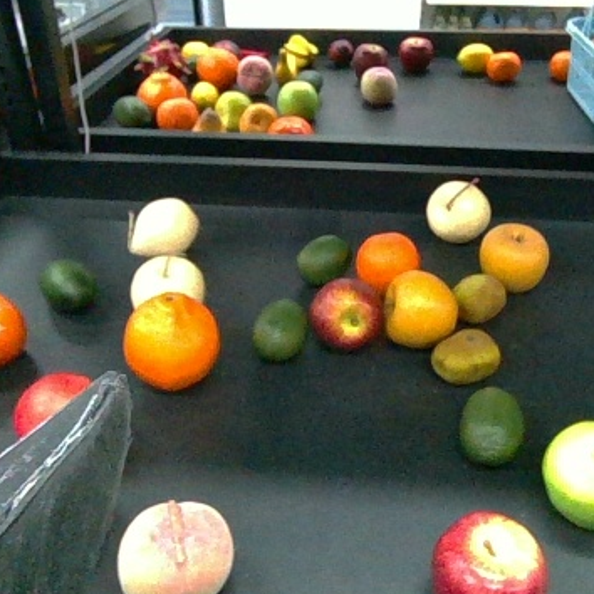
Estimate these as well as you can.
The sideways correction needed to align the end effector with the red apple at (489, 567) is 9.2 centimeters right.
Moving straight along its axis, the tool tip reaches the level of the red apple at (489, 567) after 21.1 centimeters.
On the wrist cam picture, the red apple at (489, 567) is away from where the fingers aim, vertically, by 34.9 centimeters down.
